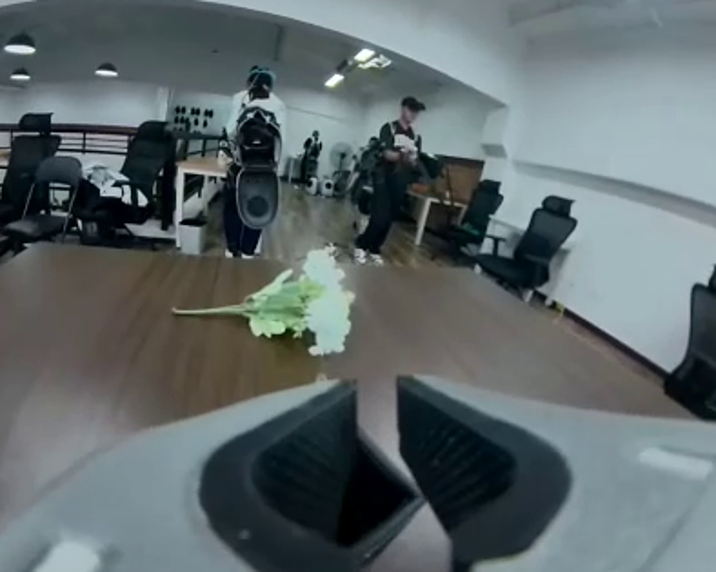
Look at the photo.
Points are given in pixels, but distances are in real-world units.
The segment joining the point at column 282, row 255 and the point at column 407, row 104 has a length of 5.9 feet.
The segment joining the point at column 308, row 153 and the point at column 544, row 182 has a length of 13.2 feet.
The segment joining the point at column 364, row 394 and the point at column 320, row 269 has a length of 0.6 feet.
